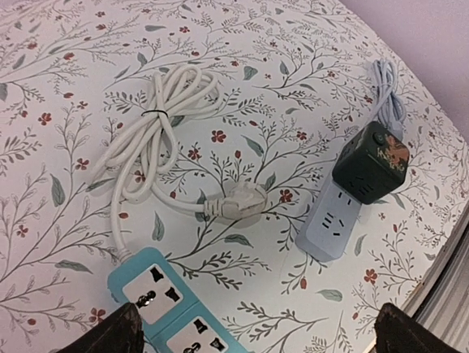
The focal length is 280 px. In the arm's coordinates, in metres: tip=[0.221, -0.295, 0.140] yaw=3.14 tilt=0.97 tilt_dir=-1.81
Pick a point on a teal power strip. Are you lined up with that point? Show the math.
Teal power strip: at (174, 324)
Spot straight below the gripper: (209, 319)
Gap right in the picture ≈ -0.025 m
Gap up in the picture ≈ -0.005 m
Picture right, in the arm's axes = (cos(yaw), sin(yaw)) = (cos(3.14), sin(3.14)) = (-1.000, 0.002)
Picture up, in the arm's axes = (-sin(yaw), cos(yaw)) = (-0.002, -1.000)
Move = gap right · picture right + gap up · picture up = -0.025 · (-1.000, 0.002) + (-0.005) · (-0.002, -1.000) = (0.025, 0.005) m
Target = tip + move = (0.221, -0.295) + (0.025, 0.005) = (0.246, -0.290) m
Distance to move = √(0.025² + 0.005²) = 0.025 m
Lined up (within 0.02 m)? 0.025 ≥ 0.02, so no
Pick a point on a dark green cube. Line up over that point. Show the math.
Dark green cube: at (372, 162)
Spot straight below the gripper: (209, 319)
Gap right in the picture ≈ 0.129 m
Gap up in the picture ≈ 0.129 m
Picture right, in the arm's axes = (cos(yaw), sin(yaw)) = (cos(3.14), sin(3.14)) = (-1.000, 0.002)
Picture up, in the arm's axes = (-sin(yaw), cos(yaw)) = (-0.002, -1.000)
Move = gap right · picture right + gap up · picture up = 0.129 · (-1.000, 0.002) + 0.129 · (-0.002, -1.000) = (-0.129, -0.129) m
Target = tip + move = (0.221, -0.295) + (-0.129, -0.129) = (0.092, -0.424) m
Distance to move = √((-0.129)² + (-0.129)²) = 0.182 m
Already lined up (within 0.02 m)? 0.182 ≥ 0.02, so no
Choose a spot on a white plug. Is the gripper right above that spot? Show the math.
White plug: at (238, 203)
Spot straight below the gripper: (209, 319)
Gap right in the picture ≈ 0.020 m
Gap up in the picture ≈ 0.096 m
Picture right, in the arm's axes = (cos(yaw), sin(yaw)) = (cos(3.14), sin(3.14)) = (-1.000, 0.002)
Picture up, in the arm's axes = (-sin(yaw), cos(yaw)) = (-0.002, -1.000)
Move = gap right · picture right + gap up · picture up = 0.020 · (-1.000, 0.002) + 0.096 · (-0.002, -1.000) = (-0.020, -0.096) m
Target = tip + move = (0.221, -0.295) + (-0.020, -0.096) = (0.201, -0.391) m
Distance to move = √((-0.020)² + (-0.096)²) = 0.098 m
Lined up (within 0.02 m)? 0.098 ≥ 0.02, so no
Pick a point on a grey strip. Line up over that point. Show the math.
Grey strip: at (331, 224)
Spot straight below the gripper: (209, 319)
Gap right in the picture ≈ 0.112 m
Gap up in the picture ≈ 0.088 m
Picture right, in the arm's axes = (cos(yaw), sin(yaw)) = (cos(3.14), sin(3.14)) = (-1.000, 0.002)
Picture up, in the arm's axes = (-sin(yaw), cos(yaw)) = (-0.002, -1.000)
Move = gap right · picture right + gap up · picture up = 0.112 · (-1.000, 0.002) + 0.088 · (-0.002, -1.000) = (-0.112, -0.088) m
Target = tip + move = (0.221, -0.295) + (-0.112, -0.088) = (0.109, -0.383) m
Distance to move = √((-0.112)² + (-0.088)²) = 0.142 m
Already lined up (within 0.02 m)? 0.142 ≥ 0.02, so no
